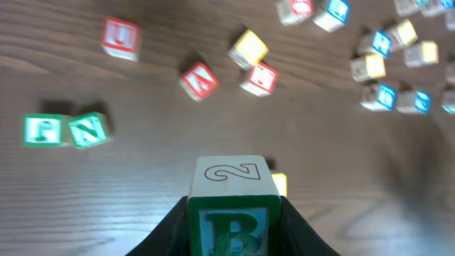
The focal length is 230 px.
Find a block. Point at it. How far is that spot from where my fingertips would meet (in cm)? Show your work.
Where the fingertips would meet: pixel (226, 210), depth ≈ 9.5 cm
Block: pixel (234, 200), depth ≈ 7.3 cm
Ahead = object depth - fingertip depth = 7.3 - 9.5 = -2.2 cm
Right of the fingertips ≈ 0.3 cm
Down from the fingertips ≈ -1.1 cm
Distance = √(ahead² + right² + down²) = √((-2.2)² + 0.3² + (-1.1)²) = 2.5 cm
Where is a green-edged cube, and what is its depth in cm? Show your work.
Location: (89, 131)
Edge pixels: (85, 115), (93, 146)
Size in pixels = √((93 - 85)² + (146 - 115)²) = 32 px
Actual size ≈ 3.1 cm
Depth = focal length · actual size / size in pixels = 230 · 3.1 / 32 = 22.3 cm
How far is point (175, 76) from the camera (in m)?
0.28
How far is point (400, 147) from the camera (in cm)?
40.0
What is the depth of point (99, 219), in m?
0.25
